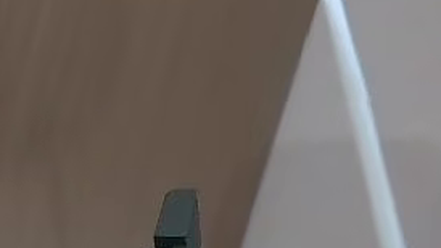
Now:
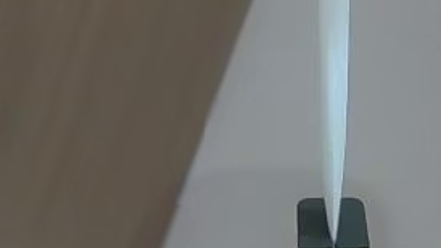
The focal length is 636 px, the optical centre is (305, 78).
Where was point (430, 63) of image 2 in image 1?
out of view
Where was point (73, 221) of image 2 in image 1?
[242, 147]
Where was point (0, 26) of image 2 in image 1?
out of view
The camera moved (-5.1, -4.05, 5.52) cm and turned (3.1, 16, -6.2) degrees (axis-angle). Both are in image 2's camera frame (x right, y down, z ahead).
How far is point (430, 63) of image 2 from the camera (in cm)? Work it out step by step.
In image 1: out of view, so can't triangulate
Estimated depth: about 55.9 cm
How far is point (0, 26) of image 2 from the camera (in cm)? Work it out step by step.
In image 1: out of view, so can't triangulate
Estimated depth: about 39.3 cm
